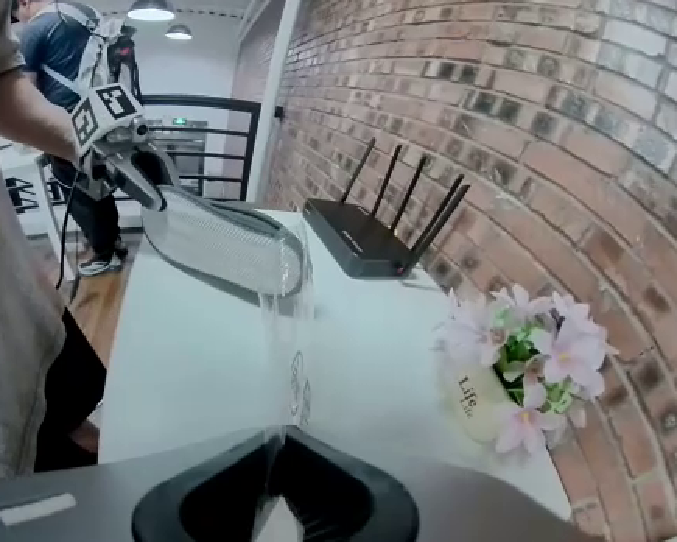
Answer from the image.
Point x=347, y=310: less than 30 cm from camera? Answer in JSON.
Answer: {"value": false}
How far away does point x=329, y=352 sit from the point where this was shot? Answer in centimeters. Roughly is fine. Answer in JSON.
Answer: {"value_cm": 28}
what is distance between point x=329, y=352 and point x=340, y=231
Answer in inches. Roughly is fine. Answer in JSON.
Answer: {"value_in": 10}
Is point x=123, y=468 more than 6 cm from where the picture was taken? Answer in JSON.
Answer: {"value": true}
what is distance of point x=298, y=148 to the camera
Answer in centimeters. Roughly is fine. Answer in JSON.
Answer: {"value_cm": 129}
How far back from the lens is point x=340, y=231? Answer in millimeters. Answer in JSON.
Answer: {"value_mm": 470}
